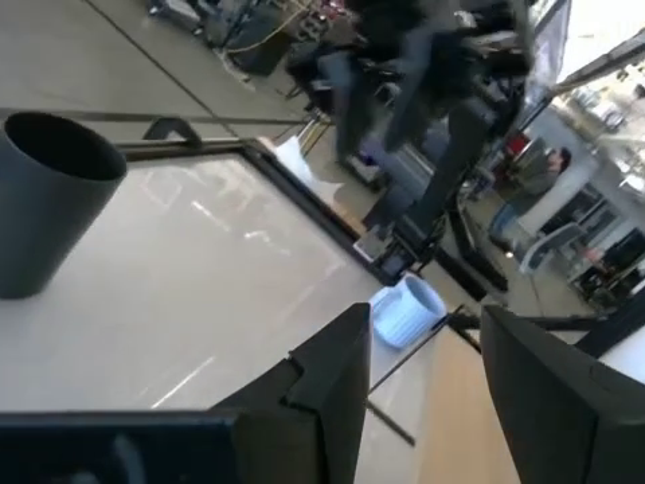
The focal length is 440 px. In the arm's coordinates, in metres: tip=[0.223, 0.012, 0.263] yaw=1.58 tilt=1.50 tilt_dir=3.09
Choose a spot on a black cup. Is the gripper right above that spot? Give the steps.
Black cup: at (35, 202)
Spot straight below the gripper: below the picture
Offset right in the picture ≈ -0.171 m
Offset up in the picture ≈ 0.184 m
Picture right, in the arm's axes = (cos(yaw), sin(yaw)) = (cos(1.58), sin(1.58)) = (-0.009, 1.000)
Picture up, in the arm's axes = (-sin(yaw), cos(yaw)) = (-1.000, -0.009)
Move = offset right · picture right + offset up · picture up = -0.171 · (-0.009, 1.000) + 0.184 · (-1.000, -0.009) = (-0.182, -0.173) m
New position = tip + move = (0.223, 0.012) + (-0.182, -0.173) = (0.041, -0.161) m
Length of the move = √((-0.182)² + (-0.173)²) = 0.251 m
Lined up (within 0.02 m)? 0.251 ≥ 0.02, so no
